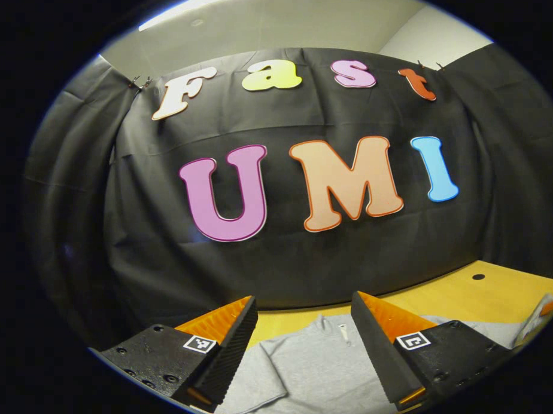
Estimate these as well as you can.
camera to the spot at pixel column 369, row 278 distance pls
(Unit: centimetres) The camera is 53.6 cm from the spot at pixel column 369, row 278.
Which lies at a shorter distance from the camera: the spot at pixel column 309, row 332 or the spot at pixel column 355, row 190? The spot at pixel column 309, row 332 is closer.
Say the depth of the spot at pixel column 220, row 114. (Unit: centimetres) It's 59.0 cm away.
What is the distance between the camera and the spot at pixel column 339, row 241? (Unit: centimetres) Estimated at 56.0 cm.
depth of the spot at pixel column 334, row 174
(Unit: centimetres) The spot at pixel column 334, row 174 sits about 55.6 cm away.
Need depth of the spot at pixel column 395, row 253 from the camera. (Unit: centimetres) Its depth is about 51.0 cm.
